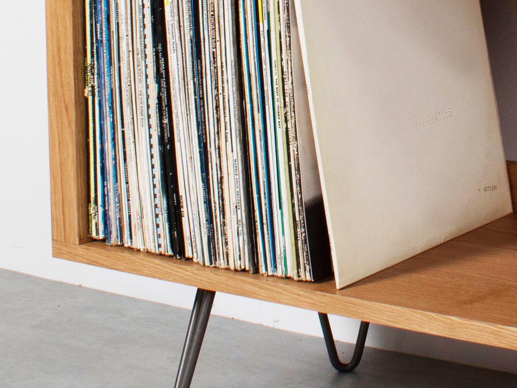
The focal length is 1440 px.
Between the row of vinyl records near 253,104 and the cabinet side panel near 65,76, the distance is 19.9 centimeters.
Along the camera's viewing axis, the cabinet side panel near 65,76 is 135.6 centimeters out.
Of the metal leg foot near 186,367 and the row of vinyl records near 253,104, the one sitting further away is the metal leg foot.
